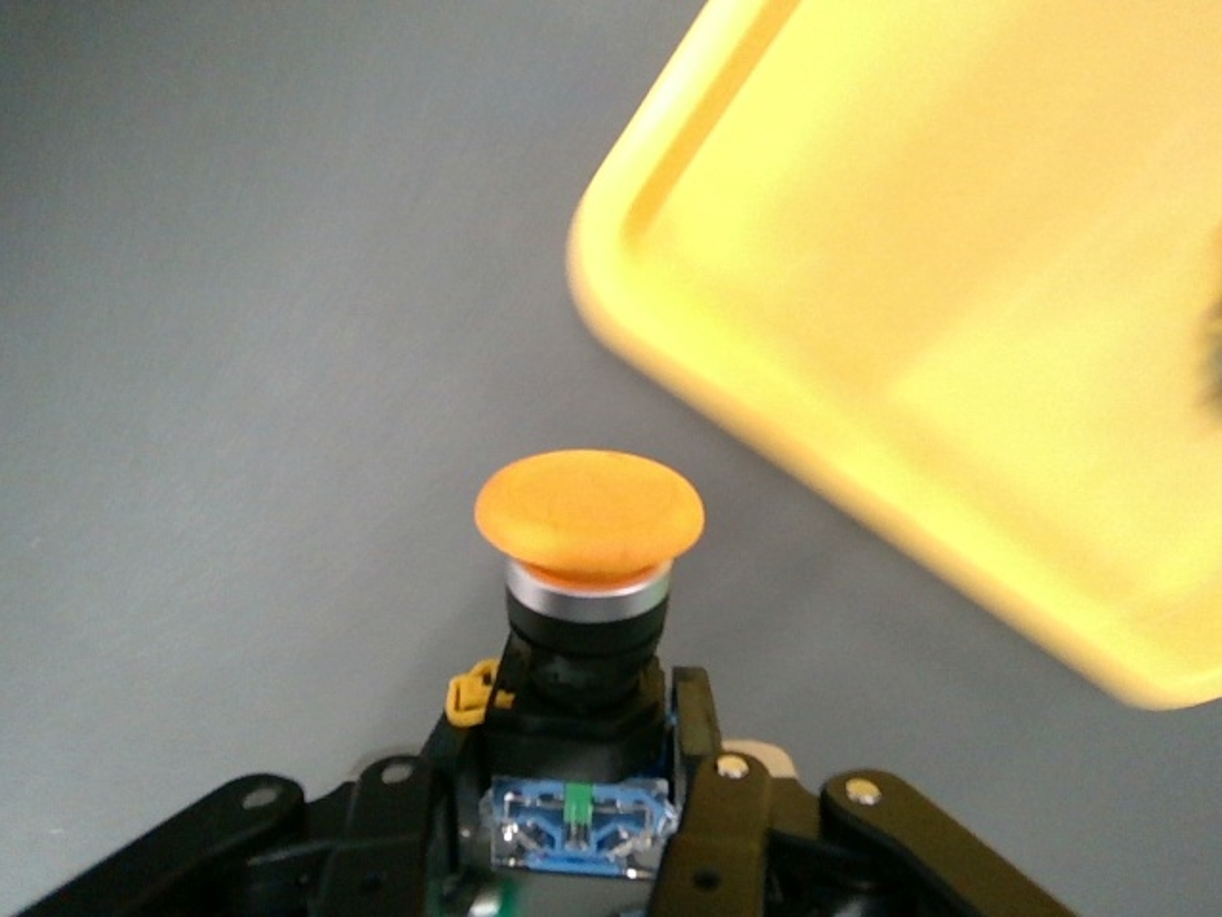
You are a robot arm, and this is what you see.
Vertical direction of the yellow tray at (905, 237) from the orange-yellow button in the frame: up
To place the orange-yellow button at the yellow tray at (905, 237), the robot would have to move it horizontally to the right in the image.
the depth move for the orange-yellow button to reach the yellow tray at (905, 237), relative to the camera, is farther
